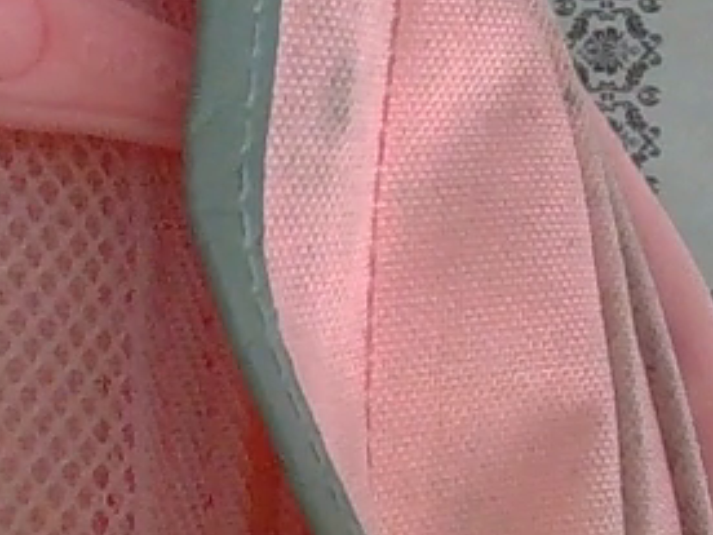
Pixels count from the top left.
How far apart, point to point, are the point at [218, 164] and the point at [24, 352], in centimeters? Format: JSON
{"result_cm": 2.6}

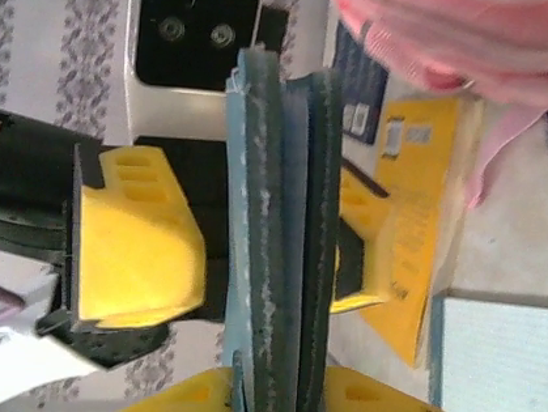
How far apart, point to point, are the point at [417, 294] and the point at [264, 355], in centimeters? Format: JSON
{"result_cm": 36.0}

